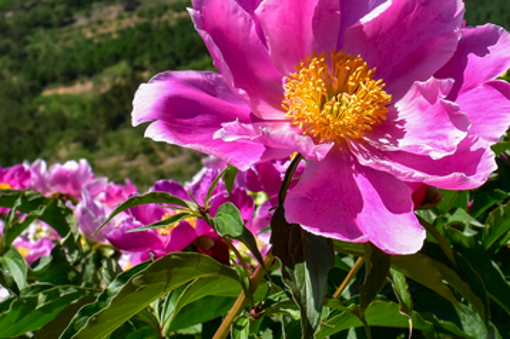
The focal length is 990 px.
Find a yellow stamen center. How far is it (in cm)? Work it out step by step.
Location: (335, 97)
Edge pixels: (284, 93), (389, 101)
Size in the image = sqrt((389 - 284)^2 + (101 - 93)^2) = 105 px
Real size: about 3.7 cm
Distance = focal length * real size / size in the image = 990 * 3.7 / 105 = 34.9 cm
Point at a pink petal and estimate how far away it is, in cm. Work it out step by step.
Location: (354, 205)
Edge pixels: (294, 184), (423, 230)
Size in the image = sqrt((423 - 294)^2 + (230 - 184)^2) = 137 px
Real size: about 4.4 cm
Distance = focal length * real size / size in the image = 990 * 4.4 / 137 = 31.8 cm
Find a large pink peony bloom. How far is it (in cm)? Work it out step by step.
Location: (339, 87)
Edge pixels: (194, 23), (500, 137)
Size in the image = sqrt((500 - 194)^2 + (137 - 23)^2) = 327 px
Real size: about 11.5 cm
Distance = focal length * real size / size in the image = 990 * 11.5 / 327 = 34.8 cm
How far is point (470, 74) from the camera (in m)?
0.358
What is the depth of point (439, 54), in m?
0.358
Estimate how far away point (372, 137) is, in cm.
34.8
